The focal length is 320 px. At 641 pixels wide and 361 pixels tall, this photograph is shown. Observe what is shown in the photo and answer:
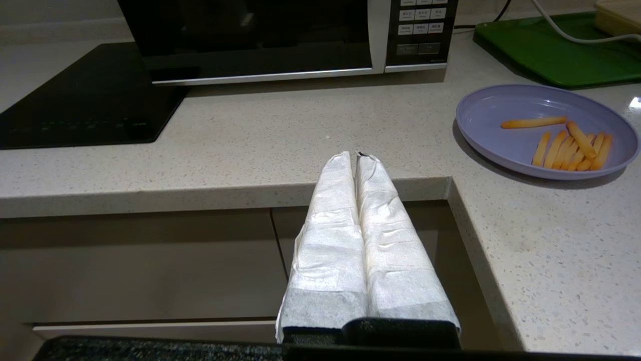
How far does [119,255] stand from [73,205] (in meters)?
0.120

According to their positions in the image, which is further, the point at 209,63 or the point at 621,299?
the point at 209,63

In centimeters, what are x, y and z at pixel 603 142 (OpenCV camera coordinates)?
(32.9, -4.6, 37.6)

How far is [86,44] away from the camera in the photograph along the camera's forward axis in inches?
31.30

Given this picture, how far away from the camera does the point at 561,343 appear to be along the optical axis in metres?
0.233

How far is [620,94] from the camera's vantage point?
0.464 metres

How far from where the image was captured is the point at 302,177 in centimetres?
38.3

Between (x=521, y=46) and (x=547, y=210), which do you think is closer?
(x=547, y=210)

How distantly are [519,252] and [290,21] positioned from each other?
0.406 m

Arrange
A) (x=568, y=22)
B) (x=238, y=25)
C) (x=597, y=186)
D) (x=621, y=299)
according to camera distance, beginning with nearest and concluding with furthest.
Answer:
(x=621, y=299)
(x=597, y=186)
(x=238, y=25)
(x=568, y=22)

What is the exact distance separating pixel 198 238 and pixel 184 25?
0.307 metres

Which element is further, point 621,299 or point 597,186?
point 597,186

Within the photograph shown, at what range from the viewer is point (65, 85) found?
622mm

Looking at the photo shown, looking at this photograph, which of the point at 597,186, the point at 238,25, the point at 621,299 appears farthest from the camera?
the point at 238,25

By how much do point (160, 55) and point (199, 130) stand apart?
0.450 ft

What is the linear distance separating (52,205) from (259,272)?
0.949 feet

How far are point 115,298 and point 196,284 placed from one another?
0.568ft

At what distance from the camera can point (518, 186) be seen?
0.346 m

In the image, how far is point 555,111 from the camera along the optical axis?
0.431 m

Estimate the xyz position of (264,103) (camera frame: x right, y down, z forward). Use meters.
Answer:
(-0.094, -0.126, 0.521)

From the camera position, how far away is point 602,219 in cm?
30.9

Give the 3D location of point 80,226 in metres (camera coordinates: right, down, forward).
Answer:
(-0.332, 0.061, 0.440)

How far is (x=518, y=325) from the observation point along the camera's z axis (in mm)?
244
